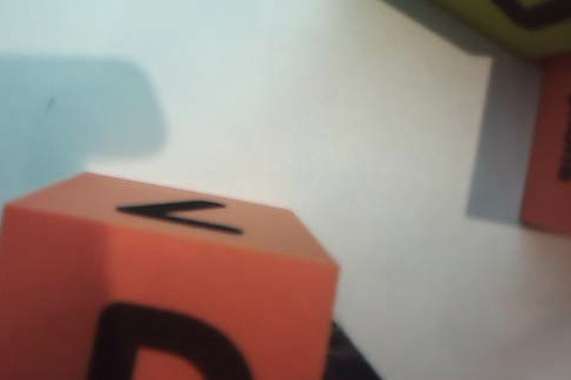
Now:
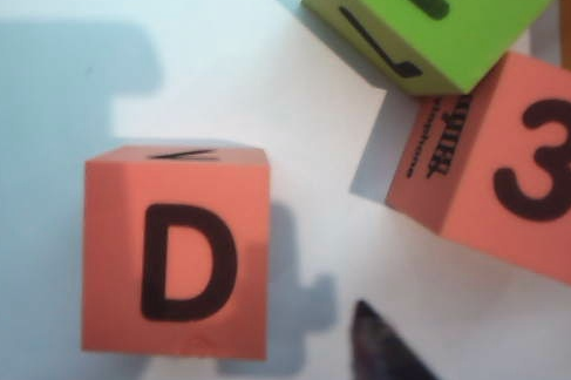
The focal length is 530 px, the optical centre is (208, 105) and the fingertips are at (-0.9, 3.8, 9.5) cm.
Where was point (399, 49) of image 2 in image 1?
out of view
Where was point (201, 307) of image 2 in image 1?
out of view
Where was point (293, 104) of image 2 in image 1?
[360, 101]
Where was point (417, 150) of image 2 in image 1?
[569, 137]
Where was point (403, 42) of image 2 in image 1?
out of view
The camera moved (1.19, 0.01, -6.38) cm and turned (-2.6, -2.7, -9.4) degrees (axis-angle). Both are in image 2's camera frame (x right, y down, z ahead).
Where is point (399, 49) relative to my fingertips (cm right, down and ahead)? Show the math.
Match in image 1: out of view, so can't triangulate
Depth by eye ≈ 15.0 cm
Right of the camera = (x - centre x) × depth / focal length = (399 - 208) × 15.0 / 530 = 5.4 cm
Down from the camera = (y - centre y) × depth / focal length = (49 - 105) × 15.0 / 530 = -1.6 cm
Offset = (right, down, depth) - fingertips = (5.4, -1.6, 15.0) - (-0.9, 3.8, 9.5) = (6.3, -5.4, 5.5) cm
Is that point where the fingertips would close? no
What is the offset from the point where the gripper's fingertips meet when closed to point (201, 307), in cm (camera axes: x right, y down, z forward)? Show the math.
Match in image 1: out of view, so can't triangulate
Depth by eye ≈ 14.0 cm
Right of the camera = (x - centre x) × depth / focal length = (201 - 208) × 14.0 / 530 = -0.2 cm
Down from the camera = (y - centre y) × depth / focal length = (307 - 105) × 14.0 / 530 = 5.3 cm
Offset = (right, down, depth) - fingertips = (-0.2, 5.3, 14.0) - (-0.9, 3.8, 9.5) = (0.7, 1.5, 4.5) cm
Is that point where the fingertips would close? no
